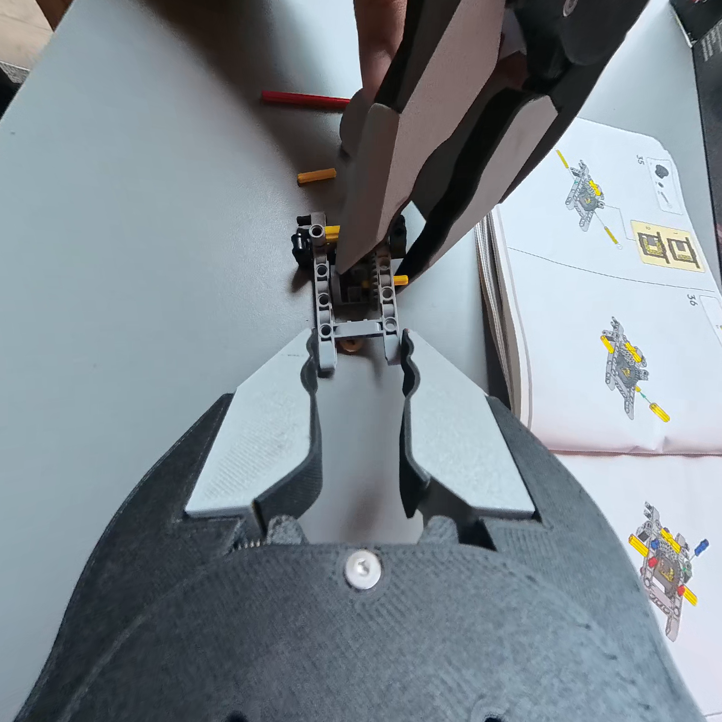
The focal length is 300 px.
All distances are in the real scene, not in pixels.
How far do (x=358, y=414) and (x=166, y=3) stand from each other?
27.4 centimetres

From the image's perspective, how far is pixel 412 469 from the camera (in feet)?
0.23

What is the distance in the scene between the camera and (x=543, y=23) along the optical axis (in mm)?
105

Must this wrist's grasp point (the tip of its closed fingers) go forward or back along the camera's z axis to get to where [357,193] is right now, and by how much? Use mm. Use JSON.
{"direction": "back", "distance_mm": 33}

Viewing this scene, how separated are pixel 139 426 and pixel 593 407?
0.23 m

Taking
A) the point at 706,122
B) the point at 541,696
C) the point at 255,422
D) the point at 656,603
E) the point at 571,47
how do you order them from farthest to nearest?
the point at 706,122
the point at 656,603
the point at 571,47
the point at 255,422
the point at 541,696

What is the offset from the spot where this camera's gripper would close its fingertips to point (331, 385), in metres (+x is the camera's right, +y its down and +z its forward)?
(-0.014, 0.026, 0.000)

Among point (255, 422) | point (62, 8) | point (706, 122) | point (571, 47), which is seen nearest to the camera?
point (255, 422)

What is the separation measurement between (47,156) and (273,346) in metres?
0.14

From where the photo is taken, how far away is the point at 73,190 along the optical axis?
147mm

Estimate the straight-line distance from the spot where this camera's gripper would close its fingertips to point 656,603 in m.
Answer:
0.21

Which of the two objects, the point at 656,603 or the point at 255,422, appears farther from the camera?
the point at 656,603

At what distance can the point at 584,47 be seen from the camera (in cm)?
11.1

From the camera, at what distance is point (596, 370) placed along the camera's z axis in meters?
0.18

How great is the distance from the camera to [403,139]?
10.6 centimetres

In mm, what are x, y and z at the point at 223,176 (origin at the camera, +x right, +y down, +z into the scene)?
(-76, -102, 167)

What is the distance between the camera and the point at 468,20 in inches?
3.57

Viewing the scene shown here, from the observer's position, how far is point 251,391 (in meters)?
0.10

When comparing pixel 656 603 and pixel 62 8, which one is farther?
pixel 62 8

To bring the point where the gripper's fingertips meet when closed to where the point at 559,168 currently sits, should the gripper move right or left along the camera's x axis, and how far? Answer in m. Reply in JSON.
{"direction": "right", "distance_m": 0.150}

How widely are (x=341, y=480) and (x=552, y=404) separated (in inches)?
4.61

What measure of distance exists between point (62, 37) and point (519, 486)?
29.9cm

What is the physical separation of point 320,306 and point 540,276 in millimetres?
140

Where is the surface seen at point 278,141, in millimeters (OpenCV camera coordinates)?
(-49, -131, 181)

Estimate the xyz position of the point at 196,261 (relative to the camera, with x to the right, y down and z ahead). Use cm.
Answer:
(-8.3, -5.0, 15.3)

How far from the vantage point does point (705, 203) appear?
0.27 meters

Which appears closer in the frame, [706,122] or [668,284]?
[668,284]
